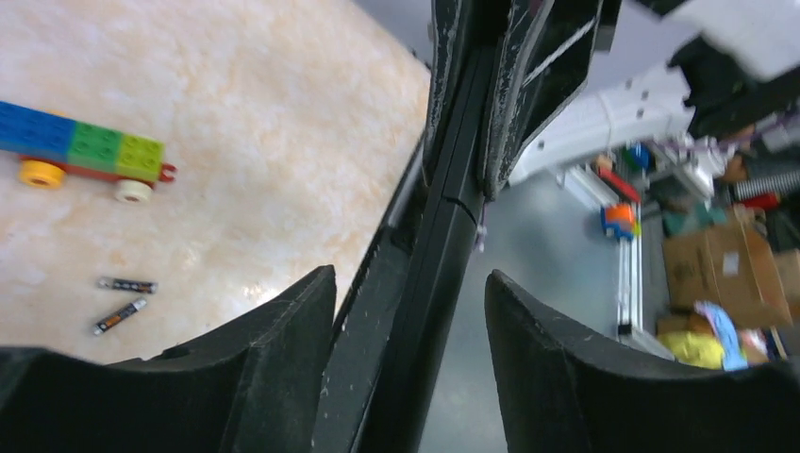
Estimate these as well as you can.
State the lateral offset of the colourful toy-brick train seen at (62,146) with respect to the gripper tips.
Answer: 27.3 centimeters left
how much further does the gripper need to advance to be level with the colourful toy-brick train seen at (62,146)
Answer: ~17.2 centimeters
